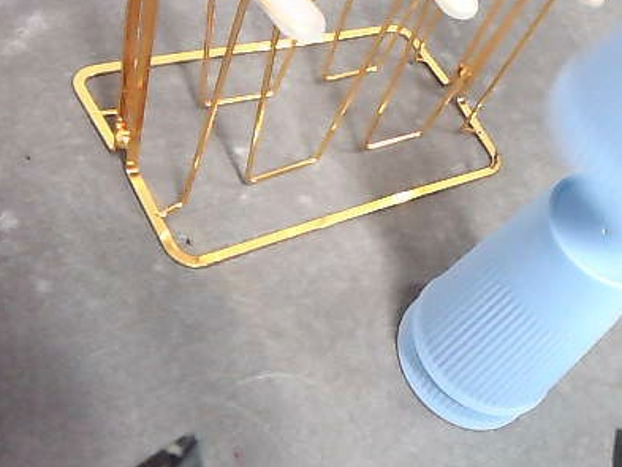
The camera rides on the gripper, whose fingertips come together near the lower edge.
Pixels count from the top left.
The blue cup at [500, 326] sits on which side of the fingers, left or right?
right
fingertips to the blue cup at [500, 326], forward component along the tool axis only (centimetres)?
18.2cm
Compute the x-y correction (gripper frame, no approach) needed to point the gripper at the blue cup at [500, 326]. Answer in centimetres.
right by 3.9cm; down by 5.7cm
